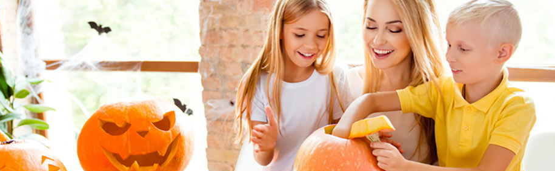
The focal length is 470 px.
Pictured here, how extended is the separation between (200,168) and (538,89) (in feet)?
6.76

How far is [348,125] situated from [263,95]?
1.84ft

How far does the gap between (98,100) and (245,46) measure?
1372 millimetres

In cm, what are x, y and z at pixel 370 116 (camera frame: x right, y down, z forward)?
(30, 10, 152)

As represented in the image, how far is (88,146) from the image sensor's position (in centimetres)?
123

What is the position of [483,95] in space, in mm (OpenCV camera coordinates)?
(539, 26, 1224)

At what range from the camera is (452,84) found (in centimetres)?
131

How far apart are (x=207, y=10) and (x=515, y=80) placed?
1.67 metres

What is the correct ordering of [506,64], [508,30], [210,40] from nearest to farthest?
[508,30] → [506,64] → [210,40]

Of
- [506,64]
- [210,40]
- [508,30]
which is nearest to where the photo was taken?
[508,30]

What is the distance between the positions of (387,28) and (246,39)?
1349mm

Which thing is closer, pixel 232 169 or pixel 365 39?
pixel 365 39

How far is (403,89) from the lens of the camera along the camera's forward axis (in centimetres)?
138

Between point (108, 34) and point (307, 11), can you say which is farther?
point (108, 34)

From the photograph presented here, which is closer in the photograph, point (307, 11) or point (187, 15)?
point (307, 11)

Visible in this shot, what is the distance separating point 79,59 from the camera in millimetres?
3354

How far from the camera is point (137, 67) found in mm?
3152

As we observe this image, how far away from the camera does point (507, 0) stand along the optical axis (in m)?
1.12

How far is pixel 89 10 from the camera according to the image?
3.24 meters

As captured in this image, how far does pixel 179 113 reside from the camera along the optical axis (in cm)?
134

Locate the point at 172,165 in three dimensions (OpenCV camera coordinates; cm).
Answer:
(-28, 21, 125)

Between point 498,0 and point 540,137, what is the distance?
862mm

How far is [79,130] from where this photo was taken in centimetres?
356
